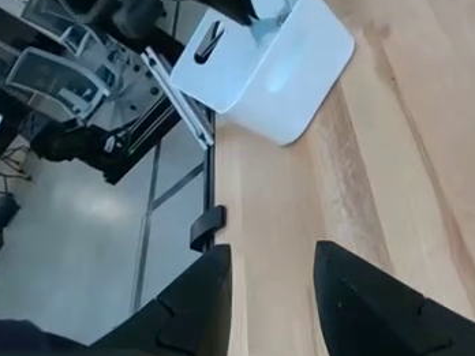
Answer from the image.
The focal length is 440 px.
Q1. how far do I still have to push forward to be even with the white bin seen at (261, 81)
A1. 285 mm

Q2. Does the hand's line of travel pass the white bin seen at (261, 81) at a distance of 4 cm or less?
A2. Yep

